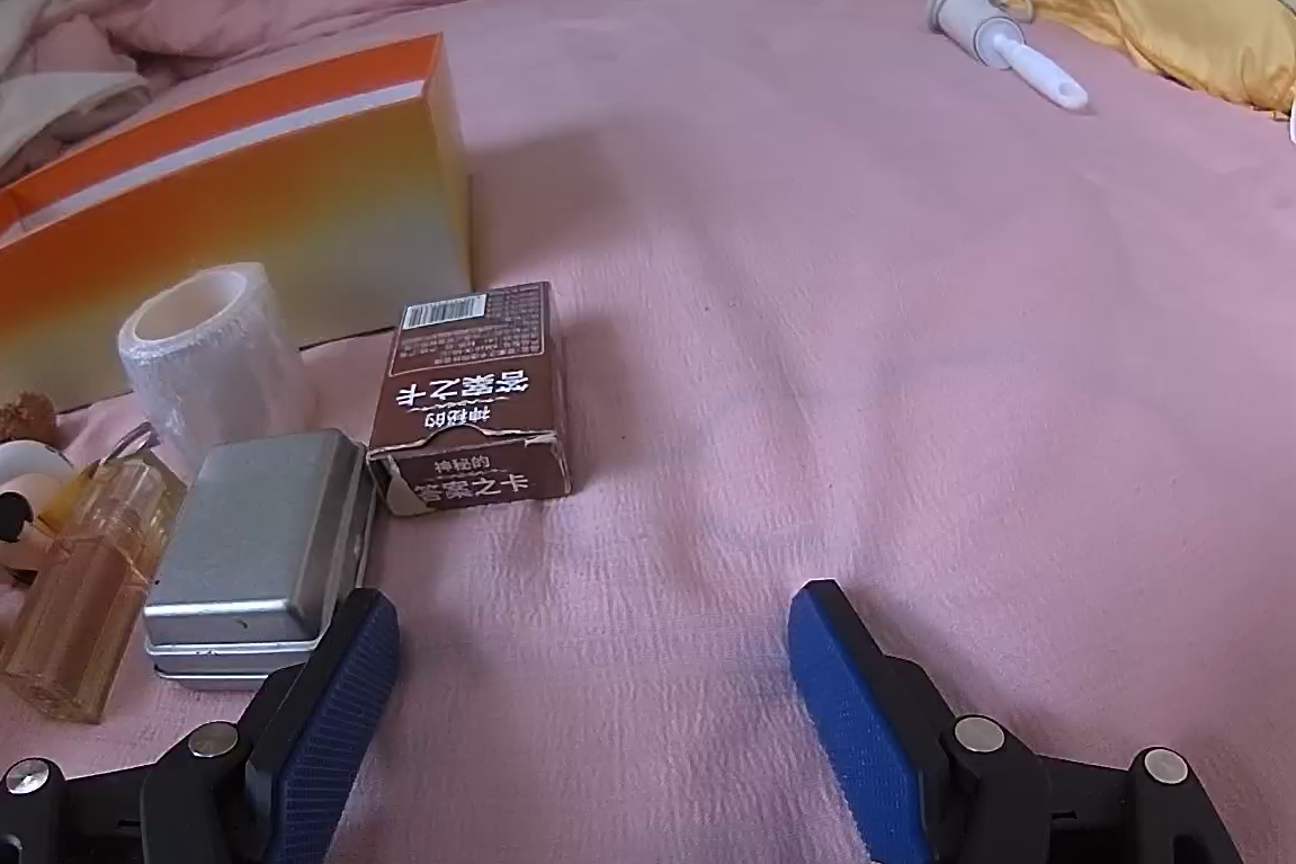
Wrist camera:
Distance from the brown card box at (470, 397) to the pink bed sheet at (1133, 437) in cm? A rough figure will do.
15
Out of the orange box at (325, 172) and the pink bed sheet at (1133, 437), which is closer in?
pink bed sheet
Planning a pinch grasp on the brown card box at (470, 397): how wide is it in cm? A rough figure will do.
4
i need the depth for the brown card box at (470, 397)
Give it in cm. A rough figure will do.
14
